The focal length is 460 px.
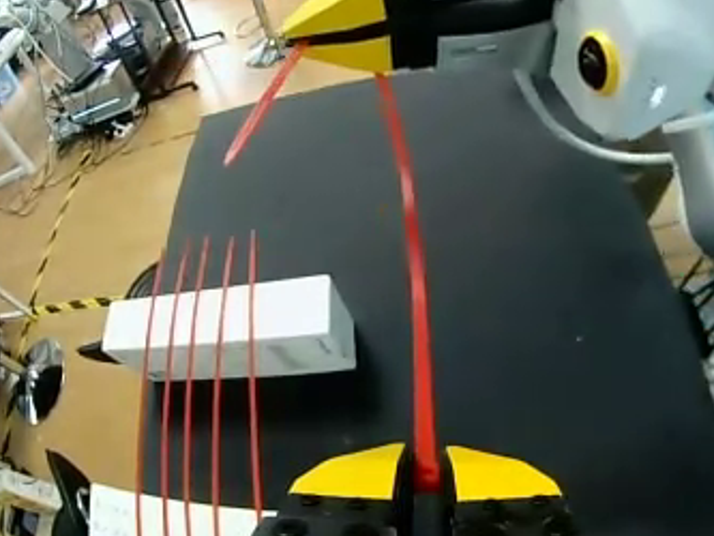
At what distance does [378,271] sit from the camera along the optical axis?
564 mm

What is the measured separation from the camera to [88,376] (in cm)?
152.4

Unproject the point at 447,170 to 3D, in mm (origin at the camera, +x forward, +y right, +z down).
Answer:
(626, 126, -139)

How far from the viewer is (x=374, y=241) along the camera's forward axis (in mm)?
589

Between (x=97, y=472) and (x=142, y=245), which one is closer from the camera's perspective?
(x=97, y=472)

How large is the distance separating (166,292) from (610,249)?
0.608 meters

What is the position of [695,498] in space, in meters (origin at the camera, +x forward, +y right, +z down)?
(0.330, 0.340, 0.251)

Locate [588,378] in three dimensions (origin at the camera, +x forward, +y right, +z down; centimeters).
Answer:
(43.4, 24.5, 12.3)

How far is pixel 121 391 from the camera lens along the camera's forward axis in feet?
4.799

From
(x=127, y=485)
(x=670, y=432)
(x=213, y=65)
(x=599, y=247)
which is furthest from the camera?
(x=213, y=65)

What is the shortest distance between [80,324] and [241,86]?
1.458 meters

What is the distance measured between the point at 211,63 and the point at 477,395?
268.5cm

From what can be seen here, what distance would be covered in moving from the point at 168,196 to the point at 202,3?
224.7 centimetres

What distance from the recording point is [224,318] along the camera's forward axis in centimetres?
44.3

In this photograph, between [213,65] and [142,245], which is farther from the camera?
[213,65]

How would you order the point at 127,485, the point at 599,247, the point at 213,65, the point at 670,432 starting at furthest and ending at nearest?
the point at 213,65
the point at 127,485
the point at 599,247
the point at 670,432

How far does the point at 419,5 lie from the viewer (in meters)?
0.167

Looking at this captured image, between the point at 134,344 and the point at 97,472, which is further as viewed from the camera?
the point at 97,472

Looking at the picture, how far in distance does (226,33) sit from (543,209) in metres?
2.852

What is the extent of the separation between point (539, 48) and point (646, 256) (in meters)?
0.417

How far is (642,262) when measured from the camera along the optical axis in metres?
0.486

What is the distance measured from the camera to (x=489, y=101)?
68.7 centimetres

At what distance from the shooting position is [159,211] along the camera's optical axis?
1895mm
